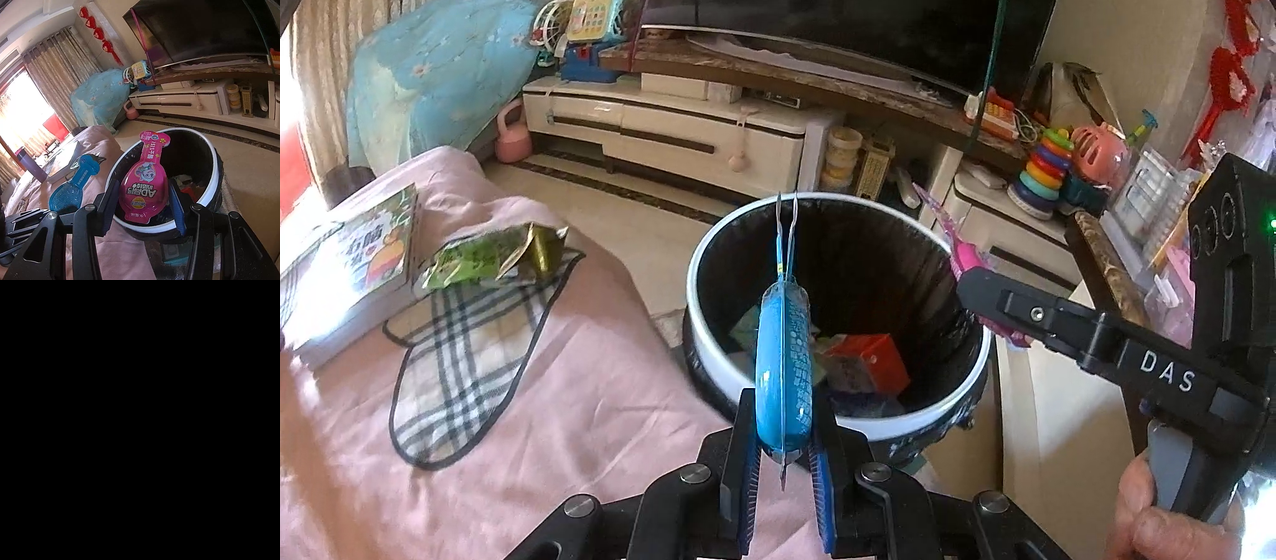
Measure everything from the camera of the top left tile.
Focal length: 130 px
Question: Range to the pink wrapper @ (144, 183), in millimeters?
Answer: 108

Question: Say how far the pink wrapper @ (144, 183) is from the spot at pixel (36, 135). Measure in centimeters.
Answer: 347.8

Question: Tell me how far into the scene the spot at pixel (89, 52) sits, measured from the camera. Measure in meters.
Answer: 1.874

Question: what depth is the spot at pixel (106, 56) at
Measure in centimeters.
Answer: 164.6

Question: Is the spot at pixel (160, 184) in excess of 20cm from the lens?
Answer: No

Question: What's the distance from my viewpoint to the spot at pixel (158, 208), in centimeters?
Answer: 10.1

